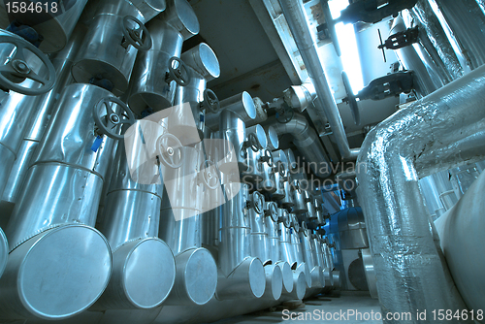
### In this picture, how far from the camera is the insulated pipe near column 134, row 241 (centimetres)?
Close to 200.4 centimetres.

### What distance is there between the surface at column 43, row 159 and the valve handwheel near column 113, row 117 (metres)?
~0.467 metres

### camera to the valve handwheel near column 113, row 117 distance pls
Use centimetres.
It's about 191.8 centimetres away.

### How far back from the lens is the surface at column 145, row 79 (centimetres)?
257.9 centimetres or so.

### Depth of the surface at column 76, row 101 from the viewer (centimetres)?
The depth is 202.2 centimetres.

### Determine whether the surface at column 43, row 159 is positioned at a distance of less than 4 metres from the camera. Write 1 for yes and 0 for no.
1

